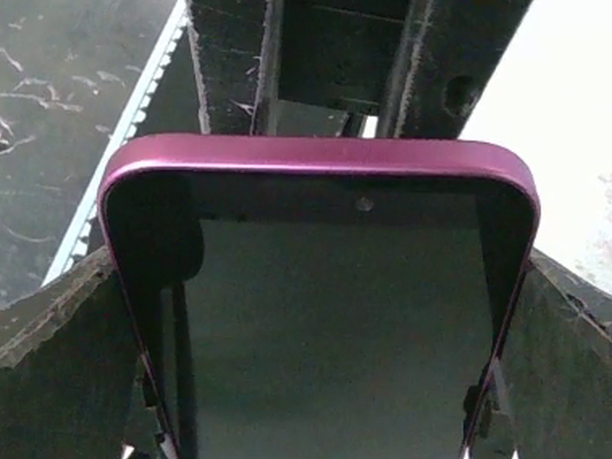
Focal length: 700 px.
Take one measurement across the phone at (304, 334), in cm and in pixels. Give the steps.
Real span: about 6.7 cm
Edge pixels: (136, 330), (503, 339)
Span in pixels = sqrt((503 - 136)^2 + (339 - 330)^2) = 367 px
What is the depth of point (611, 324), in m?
0.094
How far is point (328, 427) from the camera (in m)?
0.149
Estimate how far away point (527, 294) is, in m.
0.119
